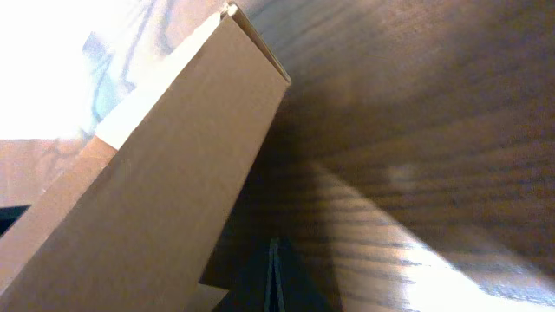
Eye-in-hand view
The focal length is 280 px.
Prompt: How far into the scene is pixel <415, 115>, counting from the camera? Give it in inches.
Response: It's 3.9in away.

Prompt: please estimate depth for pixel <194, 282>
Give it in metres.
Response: That's 0.076m.

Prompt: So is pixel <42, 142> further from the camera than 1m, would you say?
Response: no

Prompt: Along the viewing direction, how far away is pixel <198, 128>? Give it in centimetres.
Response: Maybe 8.4cm.

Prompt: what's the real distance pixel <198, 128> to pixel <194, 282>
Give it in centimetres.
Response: Somewhere around 4.3cm.

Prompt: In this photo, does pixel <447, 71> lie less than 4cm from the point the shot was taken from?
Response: no

